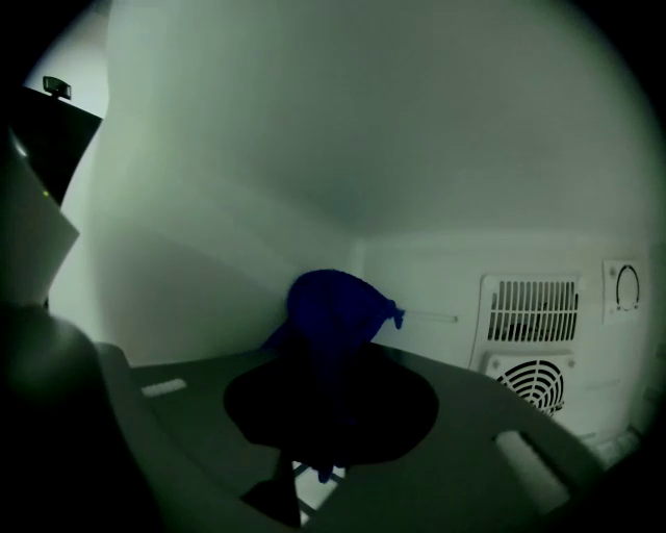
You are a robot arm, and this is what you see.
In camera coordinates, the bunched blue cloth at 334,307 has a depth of 10.2 centimetres.
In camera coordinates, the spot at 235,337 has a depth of 7.1 centimetres.
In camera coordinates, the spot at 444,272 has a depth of 11.5 centimetres.
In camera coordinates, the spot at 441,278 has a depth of 11.6 centimetres.
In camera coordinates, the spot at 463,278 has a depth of 10.6 centimetres.
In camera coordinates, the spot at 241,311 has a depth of 7.5 centimetres.
